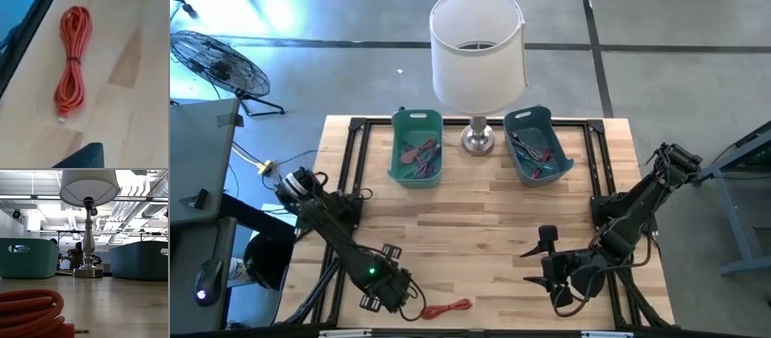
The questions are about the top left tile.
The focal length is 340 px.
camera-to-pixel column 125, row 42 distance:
433 millimeters
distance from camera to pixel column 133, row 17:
464 millimeters
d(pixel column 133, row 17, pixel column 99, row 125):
180 millimeters
